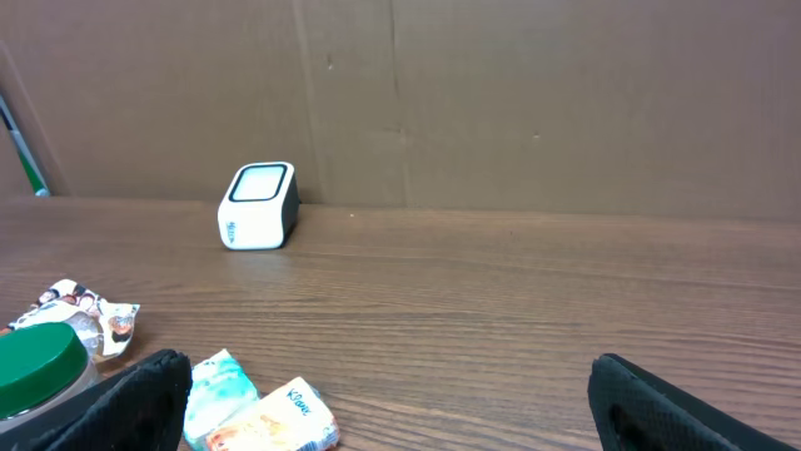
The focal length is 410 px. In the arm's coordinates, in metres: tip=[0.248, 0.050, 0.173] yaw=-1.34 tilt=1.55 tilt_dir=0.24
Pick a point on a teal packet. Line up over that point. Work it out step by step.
Teal packet: pixel (223, 393)
Spot straight below the gripper: below the picture
Gap right in the picture ≈ -0.137 m
Gap up in the picture ≈ 0.136 m
Picture right, in the arm's axes = (cos(yaw), sin(yaw)) = (cos(-1.34), sin(-1.34)) = (0.229, -0.973)
Picture up, in the arm's axes = (-sin(yaw), cos(yaw)) = (0.973, 0.229)
Move = gap right × picture right + gap up × picture up = -0.137 × (0.229, -0.973) + 0.136 × (0.973, 0.229) = (0.101, 0.164) m
New position = tip + move = (0.248, 0.050) + (0.101, 0.164) = (0.349, 0.214) m
Distance to move = √(0.101² + 0.164²) = 0.193 m
Lined up to begin with (within 0.02 m)? 0.193 ≥ 0.02, so no
